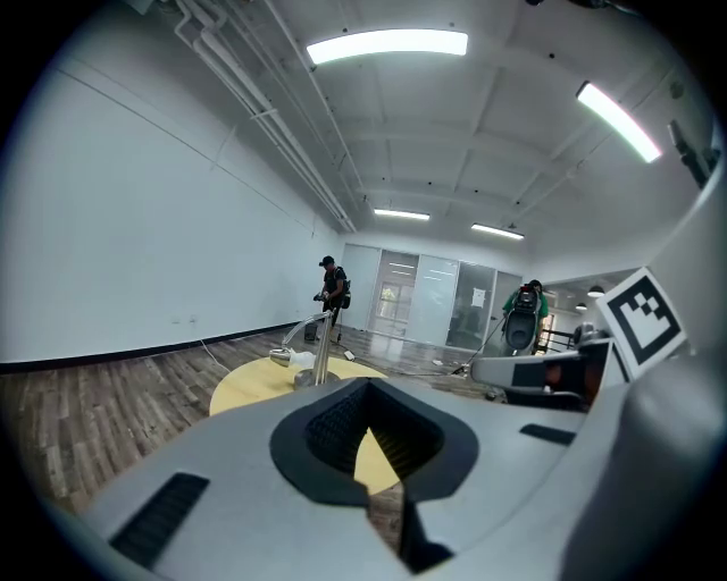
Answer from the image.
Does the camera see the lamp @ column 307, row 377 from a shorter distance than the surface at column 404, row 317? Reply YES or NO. YES.
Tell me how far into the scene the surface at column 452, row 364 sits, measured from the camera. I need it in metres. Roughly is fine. Around 2.98 m.
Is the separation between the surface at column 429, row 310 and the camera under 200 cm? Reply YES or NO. NO.
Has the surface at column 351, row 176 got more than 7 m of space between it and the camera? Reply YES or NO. NO.
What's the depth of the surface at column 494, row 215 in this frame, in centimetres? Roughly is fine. Around 359 cm.
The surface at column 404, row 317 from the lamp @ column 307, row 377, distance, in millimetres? Around 4334 mm.
